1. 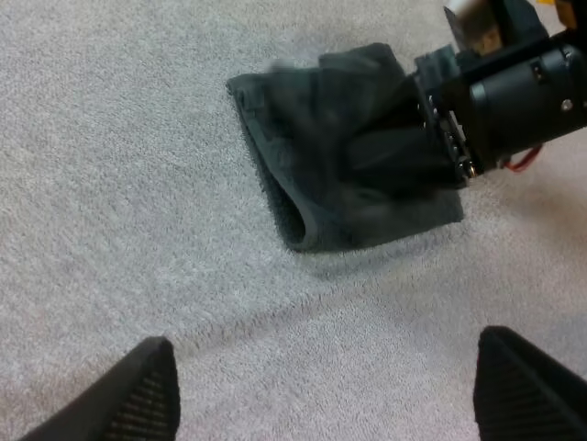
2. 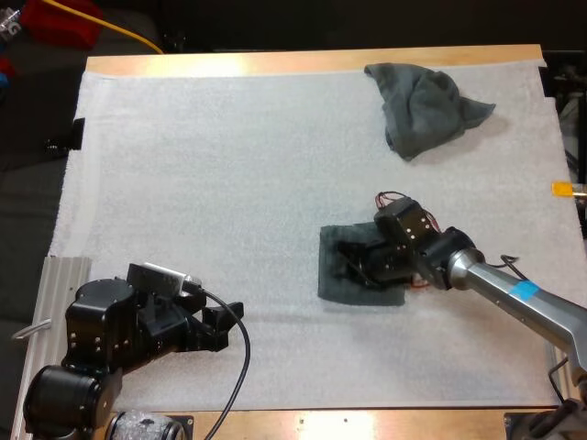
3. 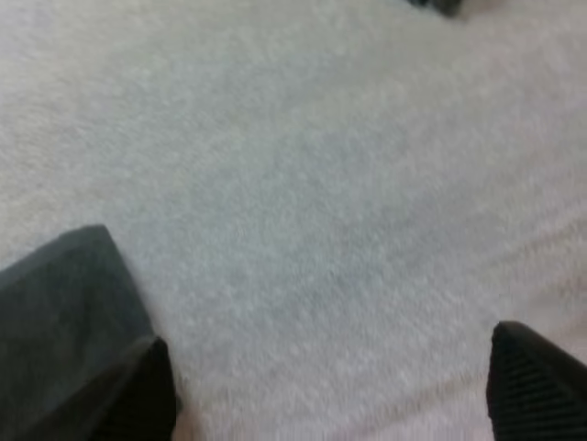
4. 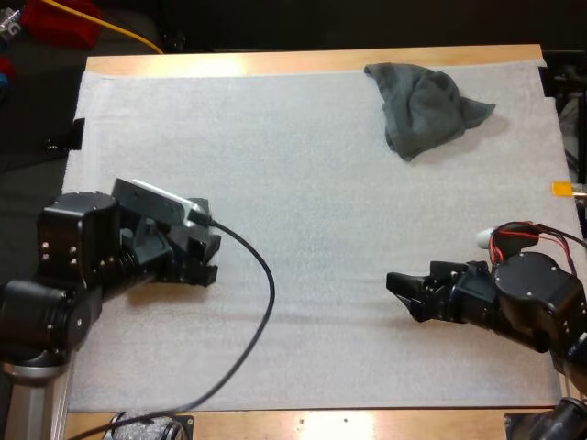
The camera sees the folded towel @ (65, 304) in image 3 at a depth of 37.9 cm.
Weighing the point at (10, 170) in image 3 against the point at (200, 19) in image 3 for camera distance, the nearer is the point at (10, 170) in image 3.
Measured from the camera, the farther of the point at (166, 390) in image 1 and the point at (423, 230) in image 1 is the point at (423, 230) in image 1.
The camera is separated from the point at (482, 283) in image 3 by 44.9 cm.
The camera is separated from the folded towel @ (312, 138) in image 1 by 38.7 cm.
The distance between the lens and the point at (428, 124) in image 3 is 49.9 cm.
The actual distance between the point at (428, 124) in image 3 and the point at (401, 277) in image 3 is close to 14.7 cm.
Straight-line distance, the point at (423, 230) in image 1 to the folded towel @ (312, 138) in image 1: 10.5 cm.
